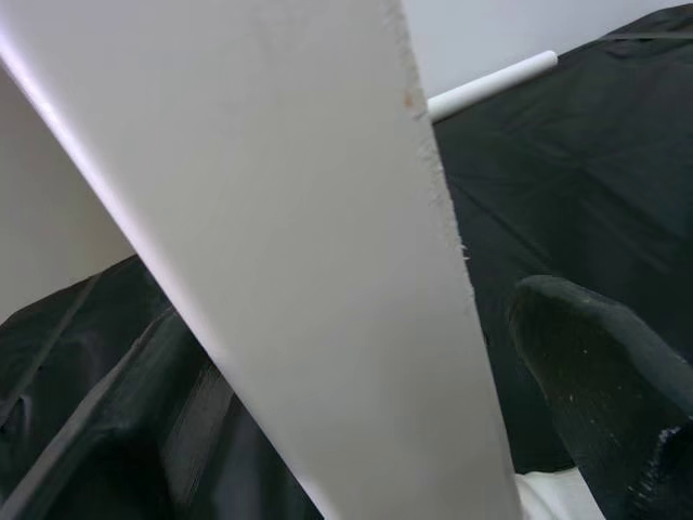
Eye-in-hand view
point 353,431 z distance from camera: 7.1 cm
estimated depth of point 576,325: 7.4 cm
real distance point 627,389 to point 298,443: 5.1 cm
